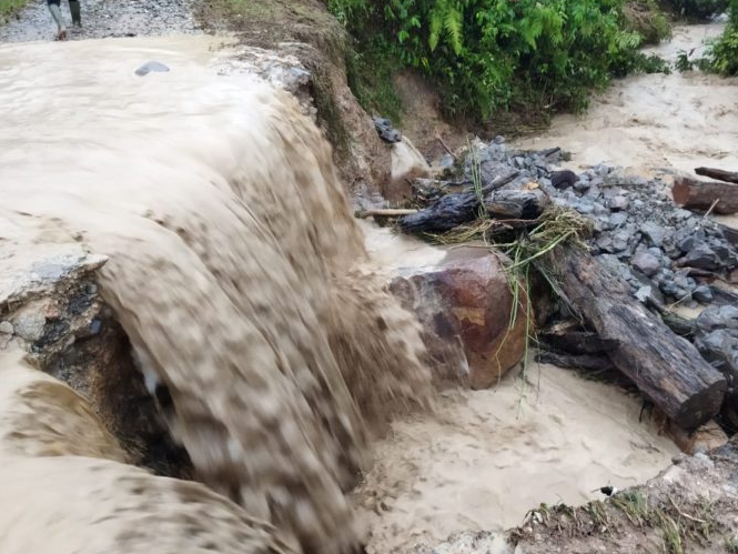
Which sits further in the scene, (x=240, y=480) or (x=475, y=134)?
(x=475, y=134)

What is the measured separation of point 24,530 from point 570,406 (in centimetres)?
346

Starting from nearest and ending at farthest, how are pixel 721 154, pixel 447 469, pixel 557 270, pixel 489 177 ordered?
1. pixel 447 469
2. pixel 557 270
3. pixel 489 177
4. pixel 721 154

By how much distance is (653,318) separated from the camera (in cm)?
439

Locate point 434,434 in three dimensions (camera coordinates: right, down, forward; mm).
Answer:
(433, 1038, 4035)

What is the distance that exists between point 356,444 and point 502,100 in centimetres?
633

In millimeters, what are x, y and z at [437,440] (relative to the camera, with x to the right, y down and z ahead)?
(447, 1057, 3971)

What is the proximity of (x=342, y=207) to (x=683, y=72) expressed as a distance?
310 inches

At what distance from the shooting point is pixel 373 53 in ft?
25.9

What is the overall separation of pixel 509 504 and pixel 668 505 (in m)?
0.98

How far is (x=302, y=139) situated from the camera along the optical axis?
4.95 metres

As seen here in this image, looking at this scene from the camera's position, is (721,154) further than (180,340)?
Yes

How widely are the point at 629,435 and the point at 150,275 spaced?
10.3 feet

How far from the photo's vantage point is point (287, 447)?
9.34 feet

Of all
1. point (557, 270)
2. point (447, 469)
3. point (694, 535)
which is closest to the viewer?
point (694, 535)

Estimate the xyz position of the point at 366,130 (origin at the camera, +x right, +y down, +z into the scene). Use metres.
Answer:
(-0.02, -1.53, 6.38)

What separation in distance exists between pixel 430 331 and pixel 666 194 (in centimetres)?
359

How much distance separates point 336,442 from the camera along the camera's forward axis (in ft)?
11.4

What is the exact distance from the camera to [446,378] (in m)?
4.39

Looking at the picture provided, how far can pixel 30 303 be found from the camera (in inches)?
95.9

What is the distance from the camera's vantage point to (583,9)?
27.5 feet

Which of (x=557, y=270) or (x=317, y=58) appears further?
(x=317, y=58)

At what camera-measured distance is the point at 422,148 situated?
8.07 m
